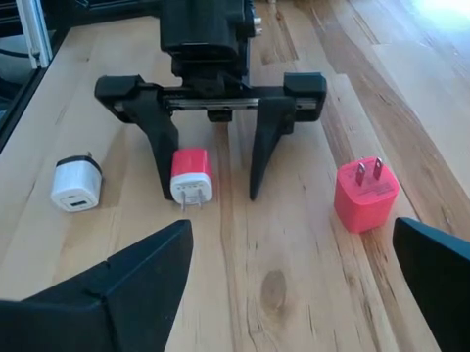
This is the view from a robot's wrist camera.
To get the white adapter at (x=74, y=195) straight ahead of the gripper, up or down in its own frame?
Down.
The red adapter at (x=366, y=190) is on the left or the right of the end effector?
Right.
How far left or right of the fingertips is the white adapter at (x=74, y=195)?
0.161 m left.
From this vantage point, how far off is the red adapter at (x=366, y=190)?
0.202 m.
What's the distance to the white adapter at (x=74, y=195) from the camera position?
0.243 m.
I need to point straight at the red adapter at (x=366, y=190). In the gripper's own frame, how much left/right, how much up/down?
0.051 m right and 0.024 m down.
